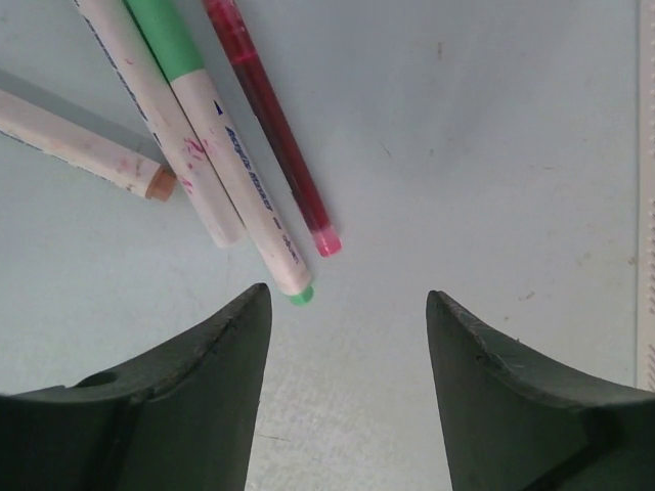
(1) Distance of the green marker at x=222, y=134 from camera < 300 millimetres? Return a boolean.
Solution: True
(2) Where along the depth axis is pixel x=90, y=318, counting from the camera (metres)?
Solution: 0.172 metres, roughly.
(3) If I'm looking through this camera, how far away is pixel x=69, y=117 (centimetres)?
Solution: Depth: 14.8 centimetres.
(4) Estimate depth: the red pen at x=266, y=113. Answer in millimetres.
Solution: It's 152 millimetres away.
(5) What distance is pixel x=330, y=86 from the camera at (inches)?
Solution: Maybe 6.2 inches.
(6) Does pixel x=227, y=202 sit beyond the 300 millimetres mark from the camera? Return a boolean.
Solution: False
